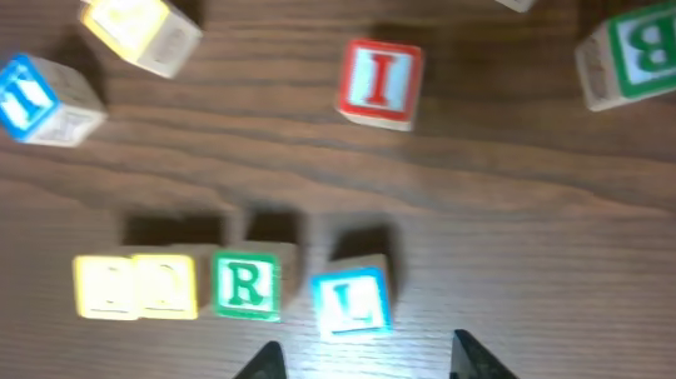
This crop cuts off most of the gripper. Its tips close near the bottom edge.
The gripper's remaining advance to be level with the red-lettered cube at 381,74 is 9.9 centimetres.
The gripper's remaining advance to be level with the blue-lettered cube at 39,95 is 11.9 centimetres.
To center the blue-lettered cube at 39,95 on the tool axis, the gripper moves 14.6 centimetres left and 4.8 centimetres up.
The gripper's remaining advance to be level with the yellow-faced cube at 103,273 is 9.0 centimetres.
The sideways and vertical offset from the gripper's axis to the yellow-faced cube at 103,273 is 12.0 centimetres left and 2.9 centimetres down.
